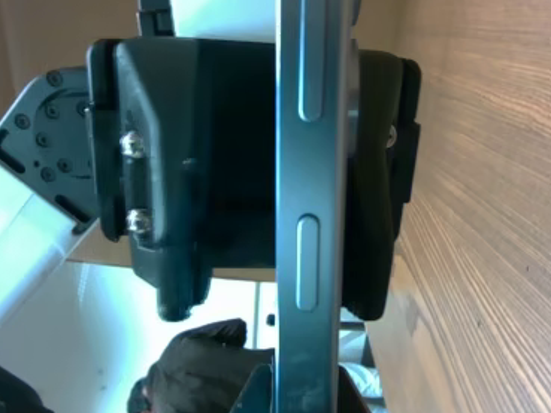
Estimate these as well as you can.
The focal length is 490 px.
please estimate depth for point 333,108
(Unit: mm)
About 66 mm

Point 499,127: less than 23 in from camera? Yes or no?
Yes

